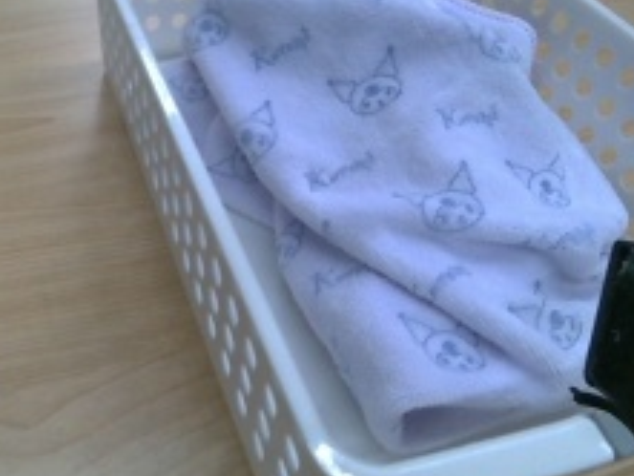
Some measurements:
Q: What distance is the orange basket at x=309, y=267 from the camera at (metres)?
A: not in this picture
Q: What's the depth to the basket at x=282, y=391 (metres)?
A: roughly 0.138 meters
